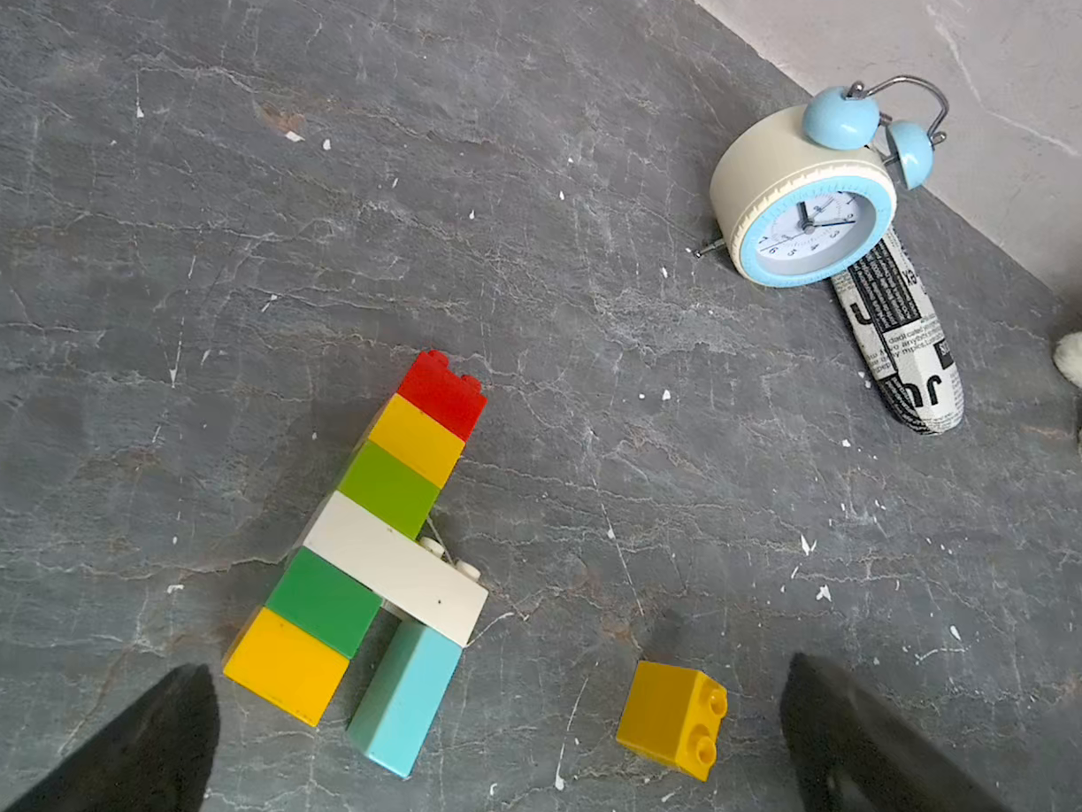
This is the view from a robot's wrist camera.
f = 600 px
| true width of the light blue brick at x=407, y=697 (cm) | 2.6 |
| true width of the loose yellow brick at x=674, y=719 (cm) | 3.8 |
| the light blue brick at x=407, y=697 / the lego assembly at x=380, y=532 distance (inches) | 1.9 |
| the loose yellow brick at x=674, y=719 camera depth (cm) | 22.5 |
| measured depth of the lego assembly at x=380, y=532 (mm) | 200 |
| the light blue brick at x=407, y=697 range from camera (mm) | 189 |
